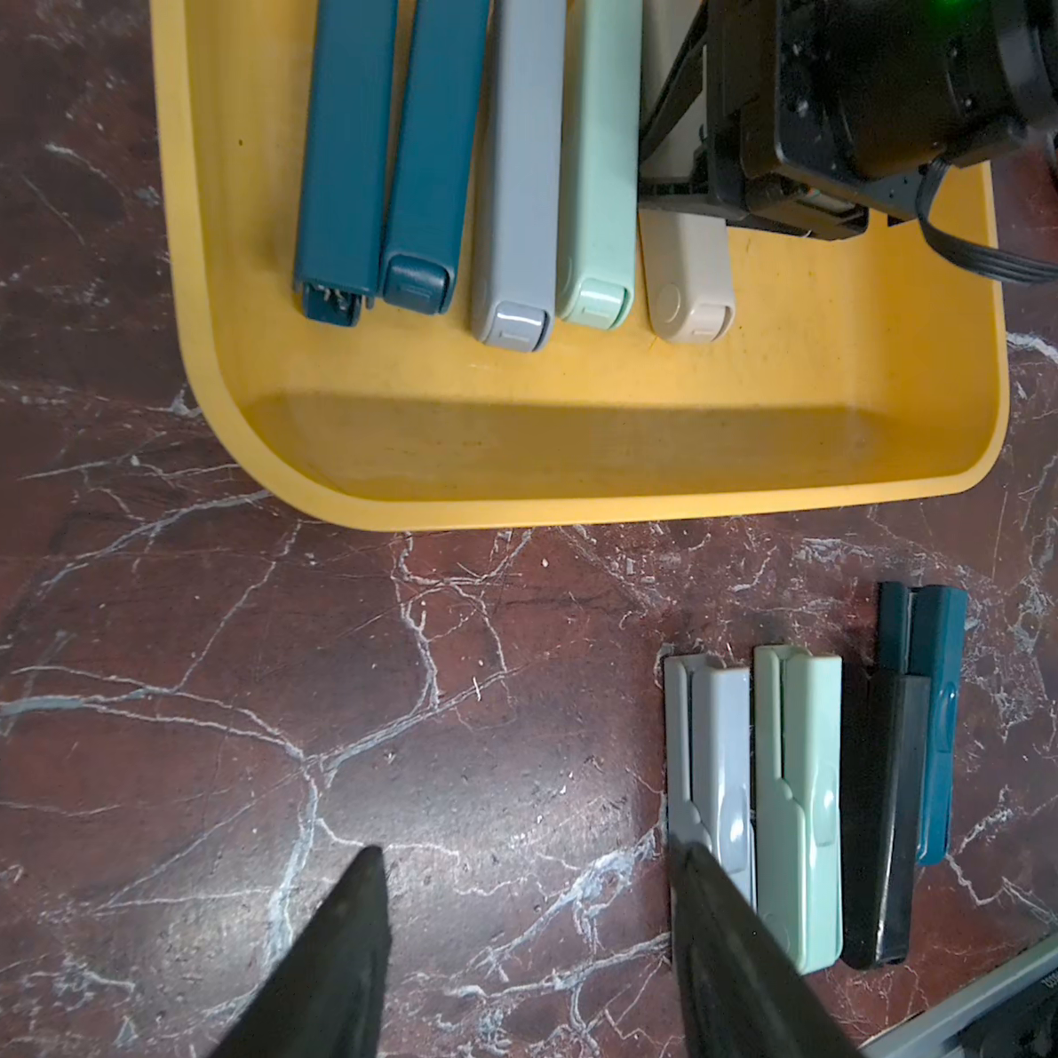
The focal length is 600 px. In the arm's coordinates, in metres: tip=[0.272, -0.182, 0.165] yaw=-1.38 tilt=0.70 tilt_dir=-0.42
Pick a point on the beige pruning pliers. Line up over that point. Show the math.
Beige pruning pliers: pixel (689, 277)
Where the gripper would land: (360, 703)
Error right in the image ≈ 0.128 m
Error up in the image ≈ 0.166 m
Image right, in the arm's axes = (cos(yaw), sin(yaw)) = (cos(-1.38), sin(-1.38)) = (0.190, -0.982)
Image up, in the arm's axes = (-sin(yaw), cos(yaw)) = (0.982, 0.190)
Move = error right · image right + error up · image up = 0.128 · (0.190, -0.982) + 0.166 · (0.982, 0.190) = (0.187, -0.094) m
Goal = tip + move = (0.272, -0.182) + (0.187, -0.094) = (0.459, -0.276) m
Distance to move = √(0.187² + (-0.094)²) = 0.209 m
Lined up to begin with (within 0.02 m)? 0.209 ≥ 0.02, so no
